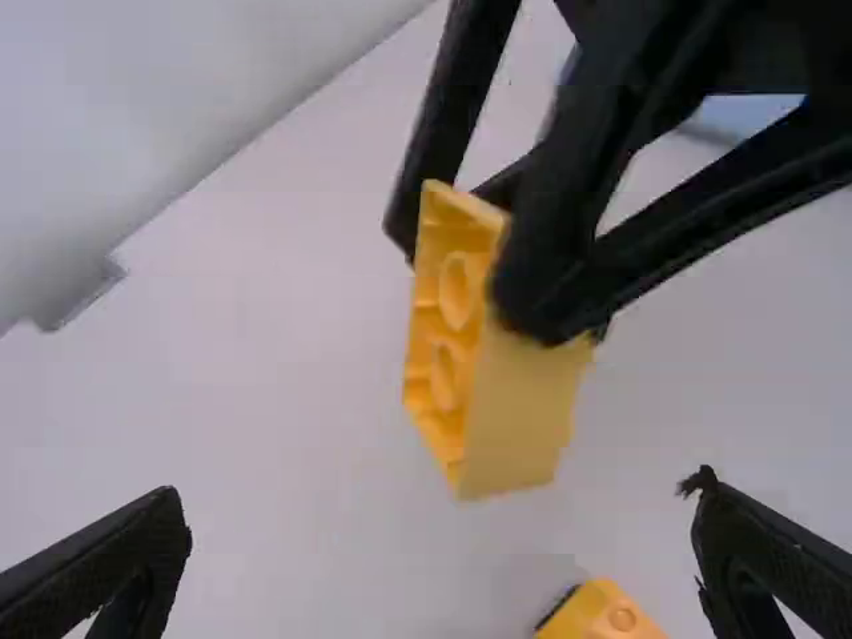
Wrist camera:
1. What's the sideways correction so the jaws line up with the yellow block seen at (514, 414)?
1.2 centimeters right
